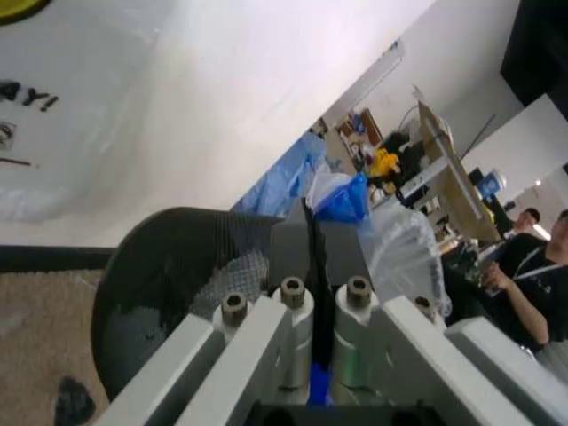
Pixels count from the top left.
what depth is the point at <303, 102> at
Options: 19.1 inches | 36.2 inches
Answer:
19.1 inches
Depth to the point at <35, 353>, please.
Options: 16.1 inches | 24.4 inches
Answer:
16.1 inches
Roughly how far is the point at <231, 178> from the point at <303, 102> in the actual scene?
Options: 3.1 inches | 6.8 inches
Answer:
6.8 inches
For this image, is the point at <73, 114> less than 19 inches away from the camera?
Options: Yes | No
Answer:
Yes
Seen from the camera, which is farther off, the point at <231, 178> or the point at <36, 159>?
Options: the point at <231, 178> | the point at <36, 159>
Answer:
the point at <231, 178>
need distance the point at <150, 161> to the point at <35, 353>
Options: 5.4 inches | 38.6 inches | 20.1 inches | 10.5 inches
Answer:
10.5 inches
